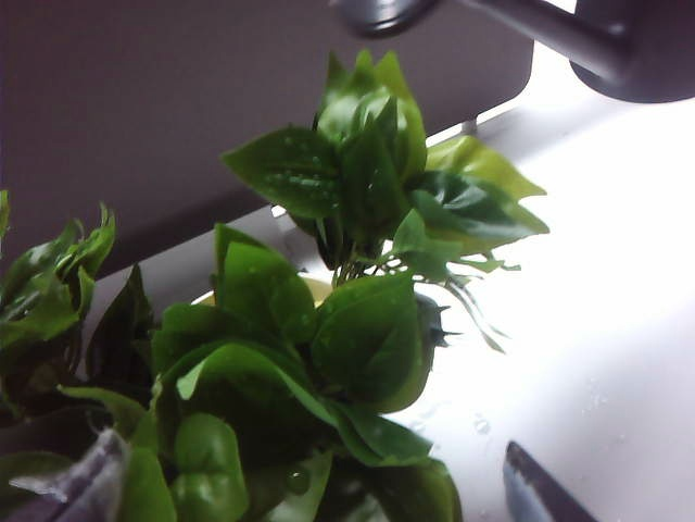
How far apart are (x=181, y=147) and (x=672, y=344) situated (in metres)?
0.484

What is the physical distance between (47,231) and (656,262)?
0.589 meters

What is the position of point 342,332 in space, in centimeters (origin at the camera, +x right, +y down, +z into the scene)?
(-0.5, 2.6, 18.2)

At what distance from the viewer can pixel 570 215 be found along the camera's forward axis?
1.787 ft

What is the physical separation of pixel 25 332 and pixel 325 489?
0.398 feet

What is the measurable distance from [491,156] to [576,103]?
52.9cm

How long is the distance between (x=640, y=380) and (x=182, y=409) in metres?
0.376

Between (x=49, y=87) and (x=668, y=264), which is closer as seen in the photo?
(x=49, y=87)

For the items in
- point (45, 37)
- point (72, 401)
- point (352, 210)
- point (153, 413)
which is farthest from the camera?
point (45, 37)

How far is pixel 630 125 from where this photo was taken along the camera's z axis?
2.125ft

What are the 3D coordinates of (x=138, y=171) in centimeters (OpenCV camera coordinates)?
(-21.5, -9.0, 48.9)

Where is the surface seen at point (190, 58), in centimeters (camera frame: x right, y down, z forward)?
(-15.3, -18.8, 45.6)

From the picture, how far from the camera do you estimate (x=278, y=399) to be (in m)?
0.157

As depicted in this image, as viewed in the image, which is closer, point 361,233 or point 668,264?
point 361,233

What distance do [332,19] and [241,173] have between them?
0.346 m

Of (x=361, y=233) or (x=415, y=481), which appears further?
(x=361, y=233)

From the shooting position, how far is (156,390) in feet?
0.462

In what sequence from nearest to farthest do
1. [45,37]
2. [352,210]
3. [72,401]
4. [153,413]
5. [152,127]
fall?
[153,413], [72,401], [352,210], [45,37], [152,127]

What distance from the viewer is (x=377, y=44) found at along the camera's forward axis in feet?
1.770

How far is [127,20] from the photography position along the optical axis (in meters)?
0.416

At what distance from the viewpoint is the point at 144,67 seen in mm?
443

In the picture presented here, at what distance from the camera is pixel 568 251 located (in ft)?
1.665

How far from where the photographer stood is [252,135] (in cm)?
52.7
